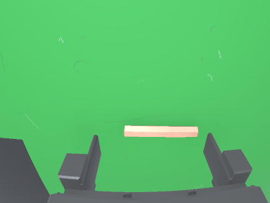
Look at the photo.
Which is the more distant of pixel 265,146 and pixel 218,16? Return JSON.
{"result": "pixel 265,146"}
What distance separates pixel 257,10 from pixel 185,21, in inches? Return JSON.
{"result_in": 2.2}
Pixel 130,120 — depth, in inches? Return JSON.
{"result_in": 5.4}
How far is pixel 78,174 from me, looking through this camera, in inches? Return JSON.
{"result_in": 3.5}
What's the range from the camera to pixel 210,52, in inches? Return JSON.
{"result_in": 4.4}
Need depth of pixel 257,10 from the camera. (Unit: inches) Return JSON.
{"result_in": 3.8}
